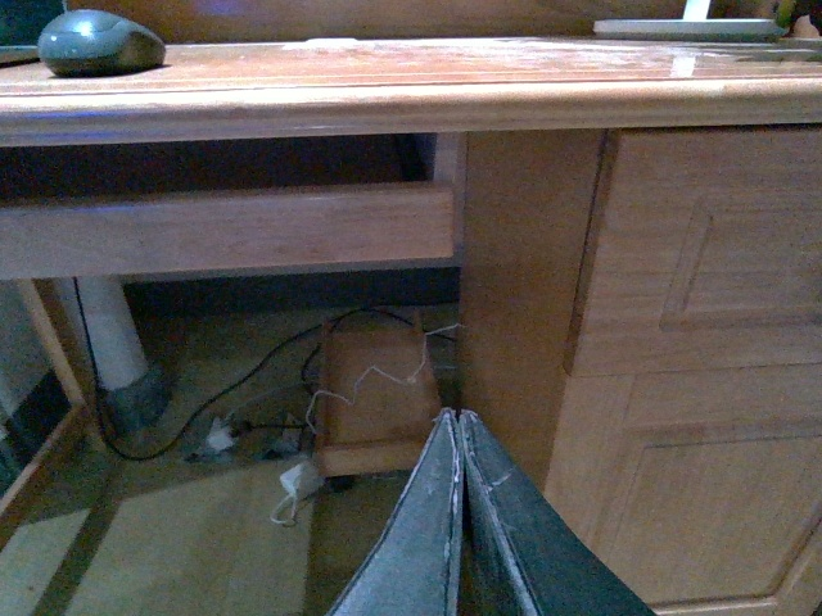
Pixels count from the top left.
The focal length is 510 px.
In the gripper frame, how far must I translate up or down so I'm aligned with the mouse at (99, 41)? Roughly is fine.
Up: 6 centimeters
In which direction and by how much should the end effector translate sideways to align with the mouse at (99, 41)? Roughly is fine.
Left: 22 centimeters
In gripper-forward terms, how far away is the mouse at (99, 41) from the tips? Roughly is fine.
32 centimeters
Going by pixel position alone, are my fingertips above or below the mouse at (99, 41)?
Below
